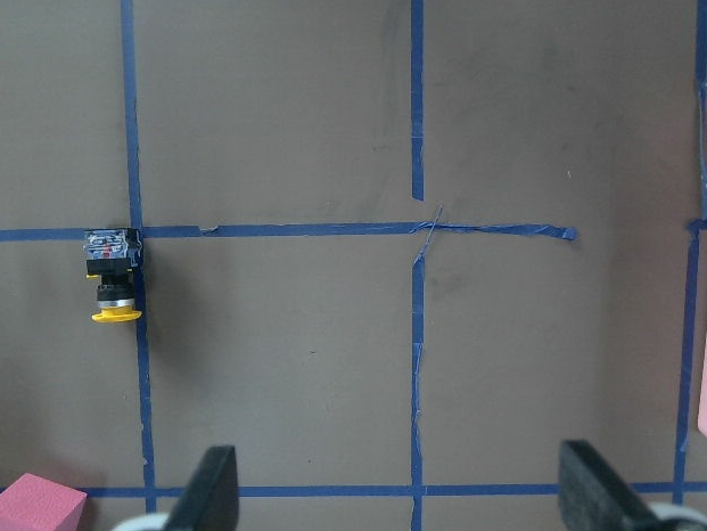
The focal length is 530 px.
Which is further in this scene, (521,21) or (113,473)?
(113,473)

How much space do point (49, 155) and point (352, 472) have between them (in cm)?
38.2

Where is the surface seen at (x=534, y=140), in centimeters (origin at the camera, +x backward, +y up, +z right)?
(-44.2, 10.4, 15.1)

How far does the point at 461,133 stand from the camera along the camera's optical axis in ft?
1.451

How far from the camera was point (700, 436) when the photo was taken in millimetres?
468

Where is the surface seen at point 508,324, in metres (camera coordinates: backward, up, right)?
(-0.460, -0.051, 0.135)

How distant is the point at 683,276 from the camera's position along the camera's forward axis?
17.81 inches

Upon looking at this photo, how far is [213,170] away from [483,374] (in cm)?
29.3

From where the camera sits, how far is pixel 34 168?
0.452 meters

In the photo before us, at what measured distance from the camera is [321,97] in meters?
0.440

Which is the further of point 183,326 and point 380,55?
point 183,326

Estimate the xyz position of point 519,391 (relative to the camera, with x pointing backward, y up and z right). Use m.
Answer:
(-0.466, -0.111, 0.147)

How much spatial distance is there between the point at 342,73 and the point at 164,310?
25.4cm

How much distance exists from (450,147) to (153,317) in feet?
0.971

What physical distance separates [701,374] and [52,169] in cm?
59.0

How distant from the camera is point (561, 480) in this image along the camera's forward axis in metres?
0.145

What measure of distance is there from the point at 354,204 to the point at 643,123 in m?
0.250

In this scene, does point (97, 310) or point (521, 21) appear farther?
point (97, 310)

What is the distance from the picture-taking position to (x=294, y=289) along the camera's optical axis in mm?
460

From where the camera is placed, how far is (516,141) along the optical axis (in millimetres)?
442

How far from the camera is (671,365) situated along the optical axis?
46.1 cm
